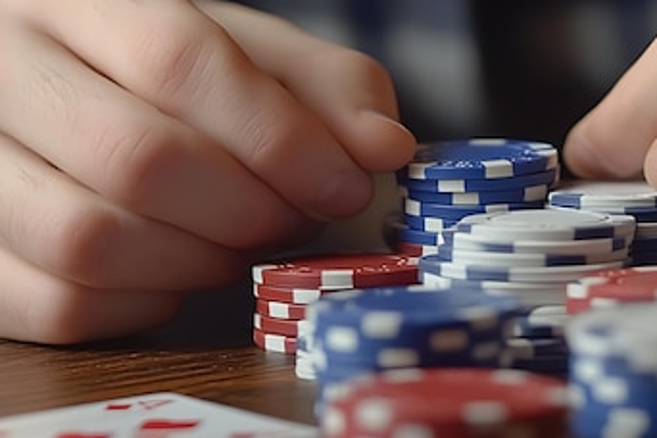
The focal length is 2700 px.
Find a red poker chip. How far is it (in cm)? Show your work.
Pixel: (458, 394)
Endpoints: (333, 394), (567, 396)
Size in the image = sqrt((567 - 333)**2 + (396 - 394)**2) = 234 px
Actual size ~ 3.9 cm
Depth = focal length * actual size / size in the image = 2700 * 3.9 / 234 = 45.0 cm
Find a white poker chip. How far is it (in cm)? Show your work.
Pixel: (546, 225)
Endpoints: (456, 225), (634, 225)
Size in the image = 634 - 456 = 178 px
Actual size ~ 3.6 cm
Depth = focal length * actual size / size in the image = 2700 * 3.6 / 178 = 54.6 cm
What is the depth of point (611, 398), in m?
0.456
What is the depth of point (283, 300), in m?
0.566
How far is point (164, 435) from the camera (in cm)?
47.1
